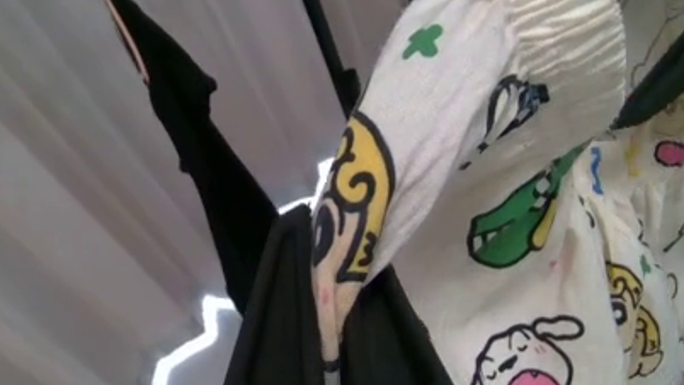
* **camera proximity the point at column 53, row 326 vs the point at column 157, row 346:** The point at column 53, row 326.
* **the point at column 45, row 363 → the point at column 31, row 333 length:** 0.10 metres.
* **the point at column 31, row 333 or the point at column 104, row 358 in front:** The point at column 31, row 333.
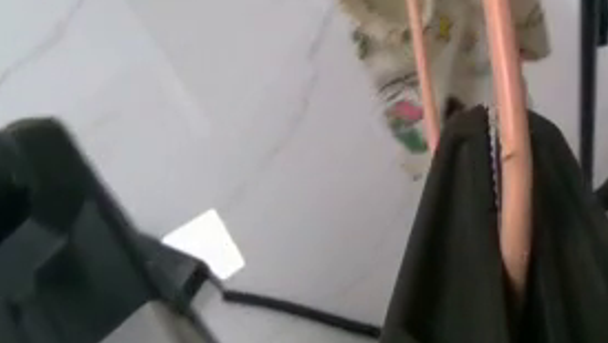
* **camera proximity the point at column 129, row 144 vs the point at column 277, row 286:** The point at column 277, row 286.
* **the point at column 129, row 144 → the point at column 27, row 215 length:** 1.14 metres.
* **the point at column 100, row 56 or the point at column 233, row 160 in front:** The point at column 233, row 160.
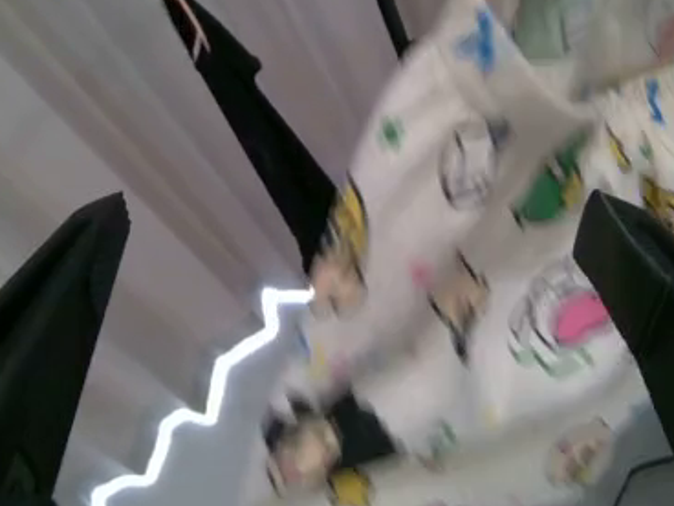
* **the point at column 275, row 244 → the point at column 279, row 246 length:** 0.01 metres.
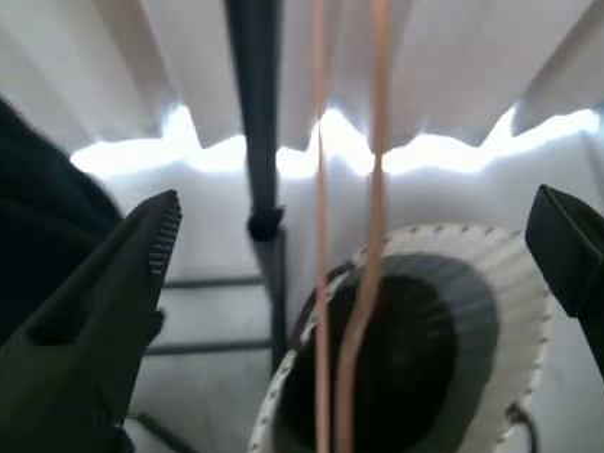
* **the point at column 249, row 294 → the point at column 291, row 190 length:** 0.28 metres.
